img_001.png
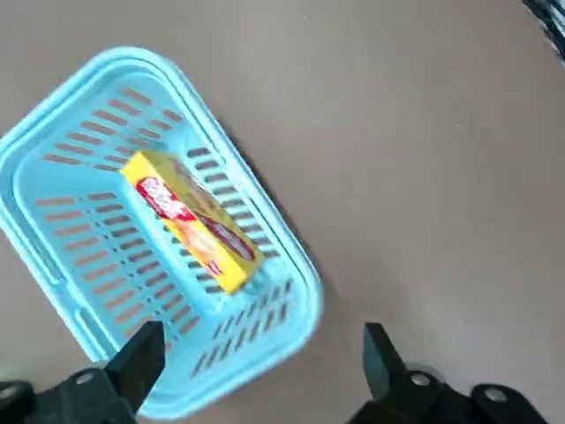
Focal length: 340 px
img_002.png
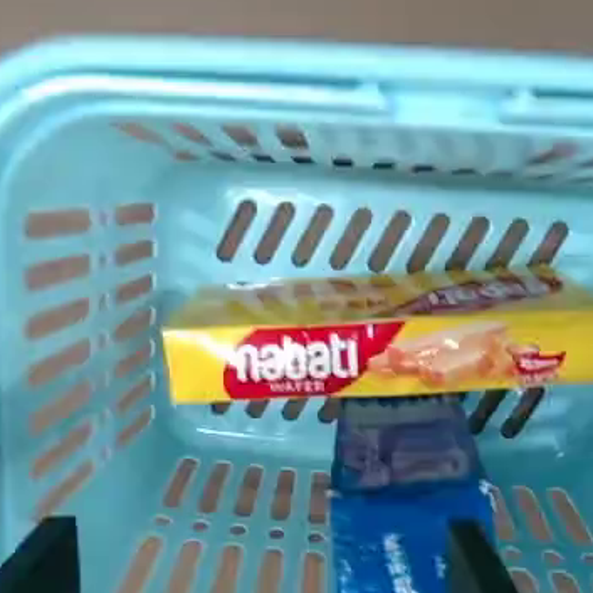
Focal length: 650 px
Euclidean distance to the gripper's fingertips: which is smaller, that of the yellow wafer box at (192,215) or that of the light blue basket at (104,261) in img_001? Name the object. the yellow wafer box
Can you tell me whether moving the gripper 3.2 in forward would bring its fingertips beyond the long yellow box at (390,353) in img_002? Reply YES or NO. NO
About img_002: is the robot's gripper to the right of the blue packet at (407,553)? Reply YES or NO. NO
